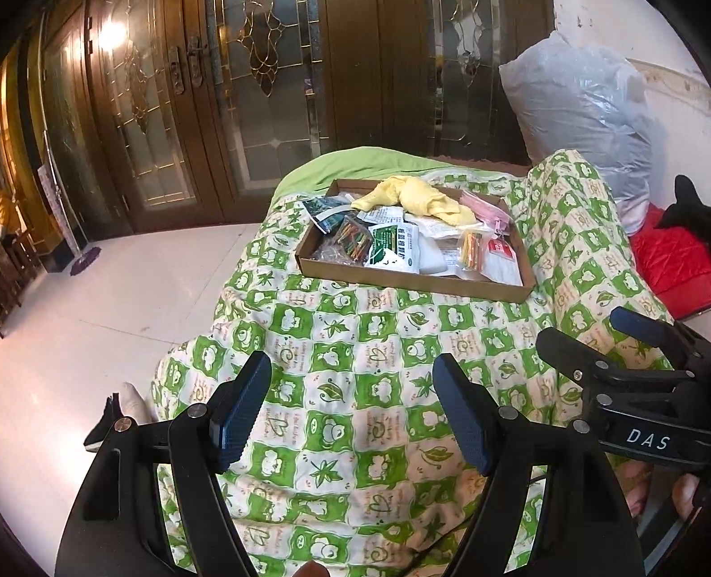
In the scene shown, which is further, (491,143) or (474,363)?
(491,143)

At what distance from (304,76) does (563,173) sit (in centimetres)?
102.0

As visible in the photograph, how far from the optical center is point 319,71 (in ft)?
2.79

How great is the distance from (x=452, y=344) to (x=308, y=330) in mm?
153

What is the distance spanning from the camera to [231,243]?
126.8 cm

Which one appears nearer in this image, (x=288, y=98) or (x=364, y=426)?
(x=364, y=426)

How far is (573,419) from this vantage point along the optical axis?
0.19 metres

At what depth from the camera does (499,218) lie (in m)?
0.34

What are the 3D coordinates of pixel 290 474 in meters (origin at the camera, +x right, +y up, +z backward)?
(-0.054, -0.154, -0.187)

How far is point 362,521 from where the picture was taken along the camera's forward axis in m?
0.15

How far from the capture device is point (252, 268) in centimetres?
35.6

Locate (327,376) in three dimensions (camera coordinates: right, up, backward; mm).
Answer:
(-26, -81, -247)

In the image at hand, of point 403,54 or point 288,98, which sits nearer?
point 403,54

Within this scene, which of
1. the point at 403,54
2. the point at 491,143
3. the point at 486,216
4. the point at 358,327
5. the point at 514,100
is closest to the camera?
the point at 358,327

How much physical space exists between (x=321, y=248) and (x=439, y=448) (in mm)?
275

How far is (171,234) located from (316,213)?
1491mm

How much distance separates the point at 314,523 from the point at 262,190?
1.36 m

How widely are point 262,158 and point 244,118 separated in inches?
8.67

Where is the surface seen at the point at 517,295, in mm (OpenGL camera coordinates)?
(204, -8, -305)

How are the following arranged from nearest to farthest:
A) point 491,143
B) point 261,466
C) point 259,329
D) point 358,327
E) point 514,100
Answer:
point 261,466 → point 259,329 → point 358,327 → point 514,100 → point 491,143

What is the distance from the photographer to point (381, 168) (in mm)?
499

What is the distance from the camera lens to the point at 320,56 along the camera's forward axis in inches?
31.57

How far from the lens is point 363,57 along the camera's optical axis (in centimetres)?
78.1
